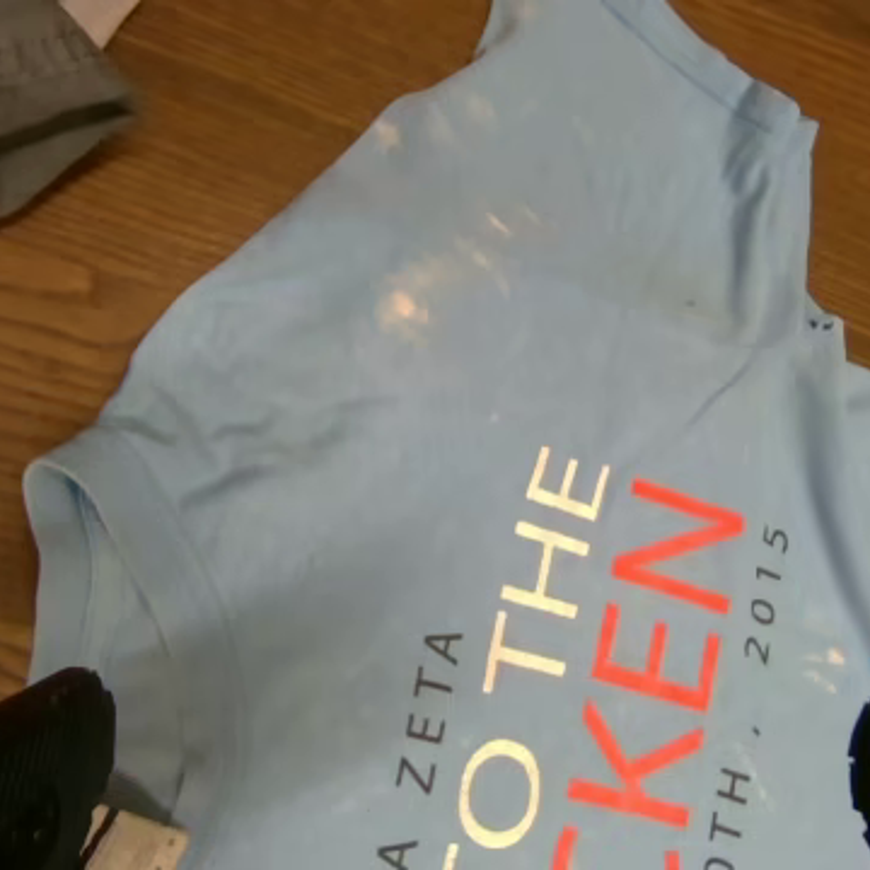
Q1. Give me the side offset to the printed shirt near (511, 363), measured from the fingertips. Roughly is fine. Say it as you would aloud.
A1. Nine millimetres right.

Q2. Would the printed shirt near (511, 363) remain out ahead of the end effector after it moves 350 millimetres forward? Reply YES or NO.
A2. NO.

